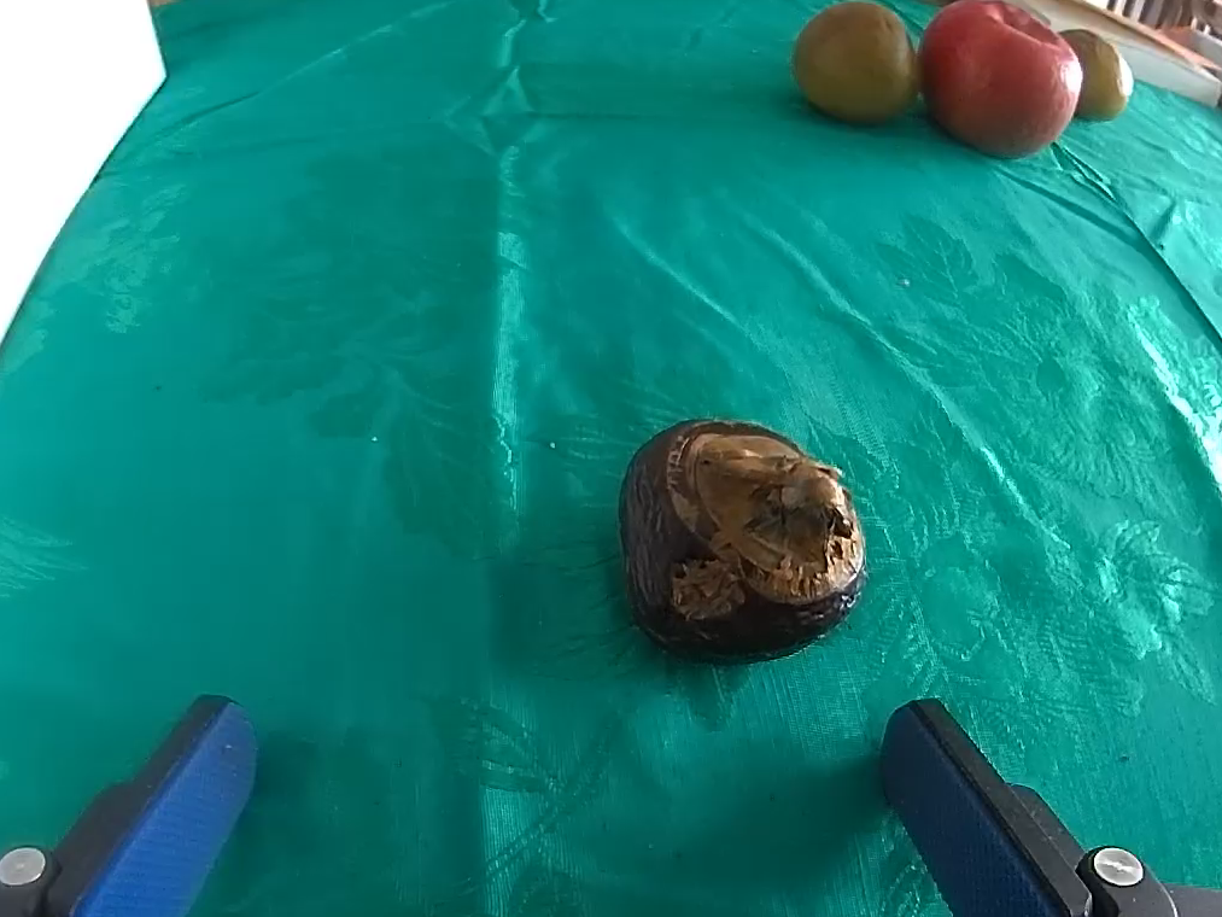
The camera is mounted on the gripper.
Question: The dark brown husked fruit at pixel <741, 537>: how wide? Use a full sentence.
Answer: Measured across, the dark brown husked fruit at pixel <741, 537> comes to 1.5 in.

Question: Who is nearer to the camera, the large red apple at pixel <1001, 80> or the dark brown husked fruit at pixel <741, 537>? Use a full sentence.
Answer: From the camera's viewpoint, the closer of the large red apple at pixel <1001, 80> and the dark brown husked fruit at pixel <741, 537> is the dark brown husked fruit.

